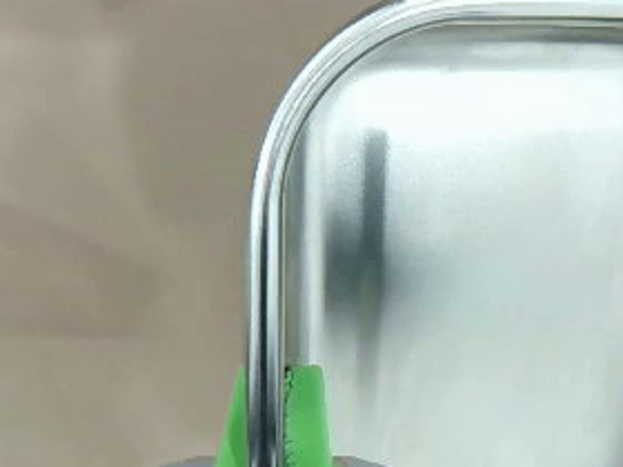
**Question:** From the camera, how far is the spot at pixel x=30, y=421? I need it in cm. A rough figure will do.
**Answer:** 36 cm.

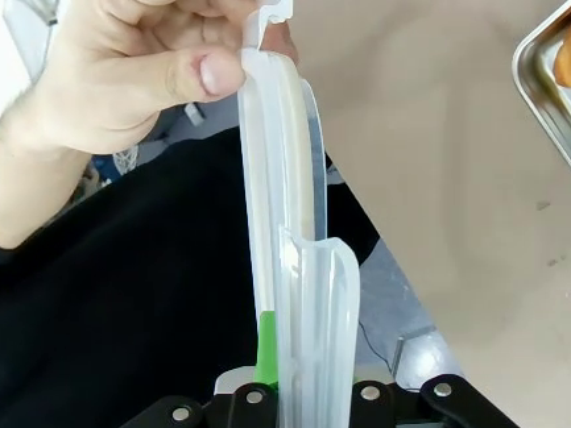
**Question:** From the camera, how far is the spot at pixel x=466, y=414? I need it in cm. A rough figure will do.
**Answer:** 10 cm.

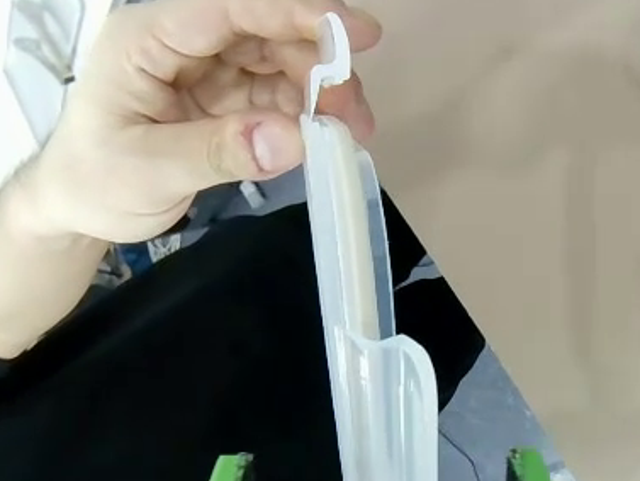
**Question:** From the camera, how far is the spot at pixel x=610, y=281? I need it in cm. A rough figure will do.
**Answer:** 42 cm.

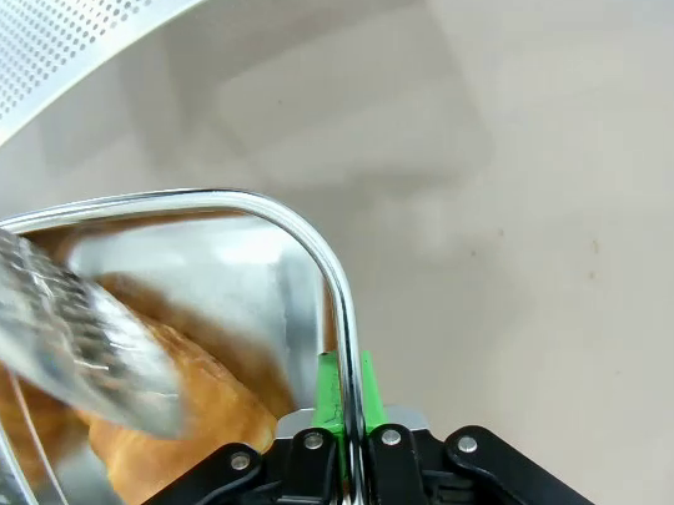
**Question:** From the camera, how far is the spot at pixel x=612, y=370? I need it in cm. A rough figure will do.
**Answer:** 33 cm.

